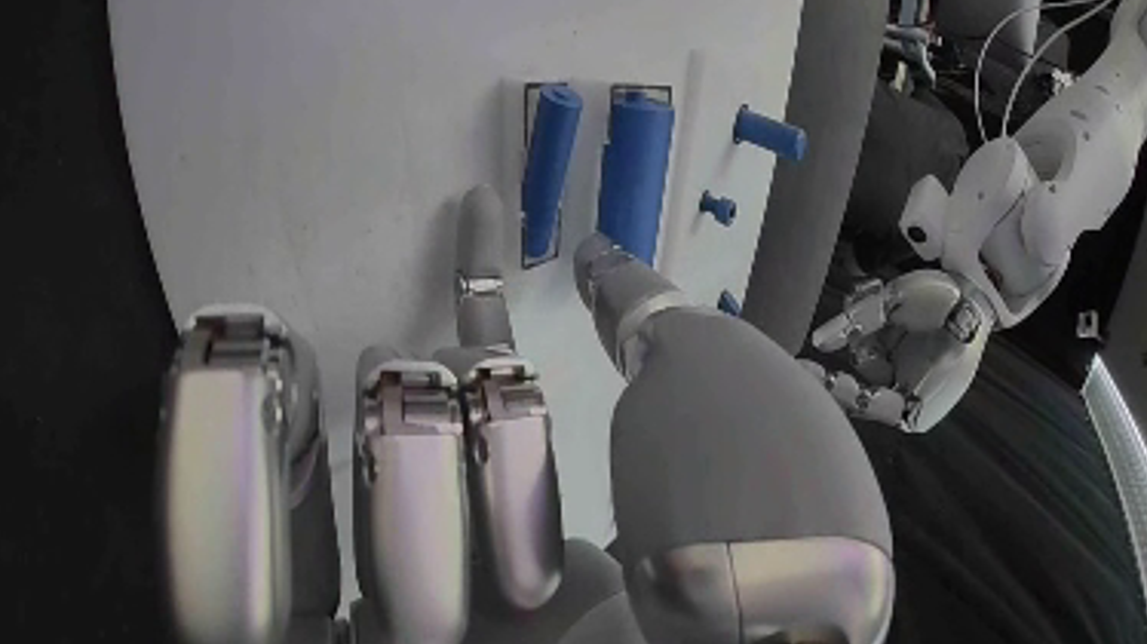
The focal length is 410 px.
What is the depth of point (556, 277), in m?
0.18
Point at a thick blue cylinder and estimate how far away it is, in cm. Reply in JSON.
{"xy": [639, 139], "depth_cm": 14.7}
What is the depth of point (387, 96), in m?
0.11
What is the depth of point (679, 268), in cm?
24.6
